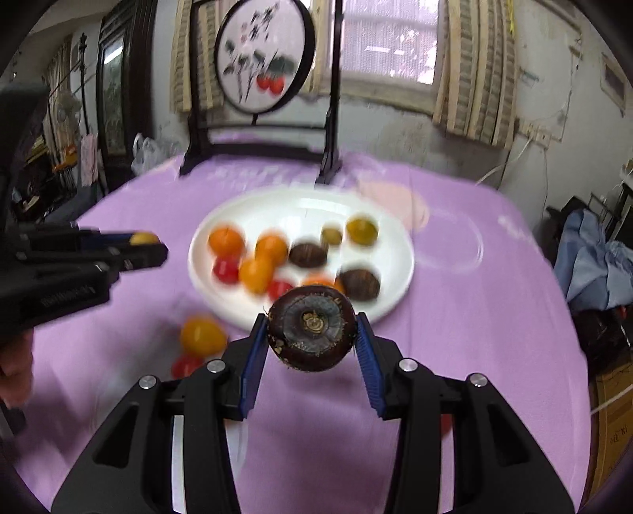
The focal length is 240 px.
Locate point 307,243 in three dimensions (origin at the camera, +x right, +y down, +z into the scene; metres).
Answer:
(-0.007, -0.016, 0.267)

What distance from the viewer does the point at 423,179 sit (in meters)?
0.46

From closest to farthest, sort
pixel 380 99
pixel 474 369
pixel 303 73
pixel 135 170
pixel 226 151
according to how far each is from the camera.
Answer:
1. pixel 474 369
2. pixel 303 73
3. pixel 226 151
4. pixel 380 99
5. pixel 135 170

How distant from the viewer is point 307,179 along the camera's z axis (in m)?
0.45

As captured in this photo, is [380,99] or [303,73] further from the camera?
[380,99]

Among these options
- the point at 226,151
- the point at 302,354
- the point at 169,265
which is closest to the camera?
the point at 302,354

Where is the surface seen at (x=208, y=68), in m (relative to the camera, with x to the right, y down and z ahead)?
(-0.501, -0.907, 0.818)

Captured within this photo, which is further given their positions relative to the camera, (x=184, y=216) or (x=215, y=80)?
(x=215, y=80)

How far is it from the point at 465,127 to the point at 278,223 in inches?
29.50

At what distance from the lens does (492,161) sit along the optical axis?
0.79 metres

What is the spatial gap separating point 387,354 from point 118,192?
604 mm

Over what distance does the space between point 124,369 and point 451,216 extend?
493mm

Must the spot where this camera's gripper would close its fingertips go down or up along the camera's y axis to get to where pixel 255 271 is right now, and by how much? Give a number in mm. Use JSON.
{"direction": "up", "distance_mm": 25}

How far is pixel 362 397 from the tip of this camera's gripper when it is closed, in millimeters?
93

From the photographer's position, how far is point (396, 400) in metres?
0.06

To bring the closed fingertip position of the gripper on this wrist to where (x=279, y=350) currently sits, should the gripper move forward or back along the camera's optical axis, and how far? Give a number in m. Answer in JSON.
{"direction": "back", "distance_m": 0.025}

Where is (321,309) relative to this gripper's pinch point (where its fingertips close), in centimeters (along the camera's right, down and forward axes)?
(0.2, -1.3, -1.9)

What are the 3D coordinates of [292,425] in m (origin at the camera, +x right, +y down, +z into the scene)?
(-0.015, 0.125, 0.152)

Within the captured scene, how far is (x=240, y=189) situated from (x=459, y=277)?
0.38 m

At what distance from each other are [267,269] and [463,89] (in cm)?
82.8

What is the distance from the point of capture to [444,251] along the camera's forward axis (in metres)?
0.30

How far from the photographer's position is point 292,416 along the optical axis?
157 mm

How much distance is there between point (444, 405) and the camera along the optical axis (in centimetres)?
6.1

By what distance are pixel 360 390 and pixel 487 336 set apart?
0.492 ft

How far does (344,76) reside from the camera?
836mm

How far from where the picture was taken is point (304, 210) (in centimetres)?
36.1

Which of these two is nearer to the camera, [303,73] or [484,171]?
[303,73]
